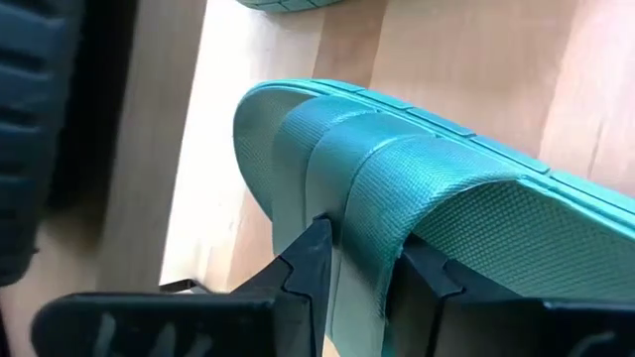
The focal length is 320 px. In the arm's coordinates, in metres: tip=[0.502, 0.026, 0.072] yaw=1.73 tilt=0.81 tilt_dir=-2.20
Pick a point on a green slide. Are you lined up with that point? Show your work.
Green slide: pixel (435, 178)
Where the gripper would land if lowered vertically: (421, 239)
Offset right in the image ≈ 0.035 m
Offset up in the image ≈ 0.014 m
Image right, in the arm's axes = (cos(yaw), sin(yaw)) = (cos(1.73), sin(1.73)) = (-0.159, 0.987)
Image up, in the arm's axes = (-sin(yaw), cos(yaw)) = (-0.987, -0.159)
Move = offset right × image right + offset up × image up = 0.035 × (-0.159, 0.987) + 0.014 × (-0.987, -0.159) = (-0.019, 0.032) m
Goal = tip + move = (0.502, 0.026) + (-0.019, 0.032) = (0.483, 0.058) m
Distance to move = √((-0.019)² + 0.032²) = 0.037 m
Lined up (within 0.02 m)? 0.037 ≥ 0.02, so no
